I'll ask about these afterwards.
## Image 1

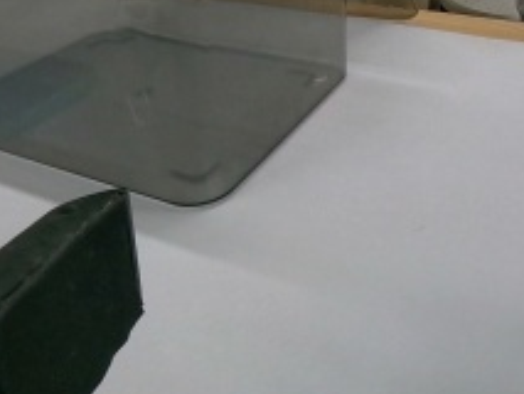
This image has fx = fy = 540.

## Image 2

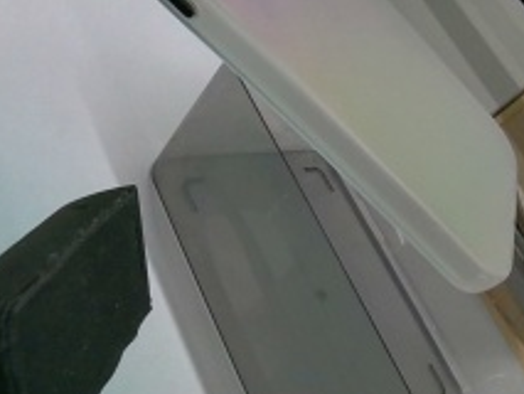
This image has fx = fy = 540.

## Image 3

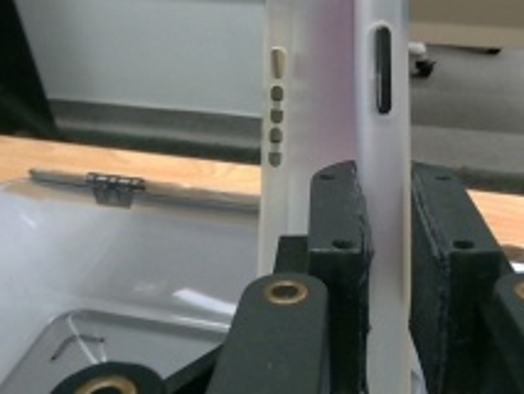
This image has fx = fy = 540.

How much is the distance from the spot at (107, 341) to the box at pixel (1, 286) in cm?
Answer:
6.3 cm.
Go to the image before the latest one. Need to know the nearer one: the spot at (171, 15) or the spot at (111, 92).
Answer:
The spot at (111, 92).
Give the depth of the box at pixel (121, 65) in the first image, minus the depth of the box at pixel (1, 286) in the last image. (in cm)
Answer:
-8.8 cm.
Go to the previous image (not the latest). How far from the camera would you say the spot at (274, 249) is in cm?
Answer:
24.9 cm.
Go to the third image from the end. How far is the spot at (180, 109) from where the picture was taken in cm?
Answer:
22.1 cm.
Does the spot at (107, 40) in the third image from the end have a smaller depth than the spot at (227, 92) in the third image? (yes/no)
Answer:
Yes.
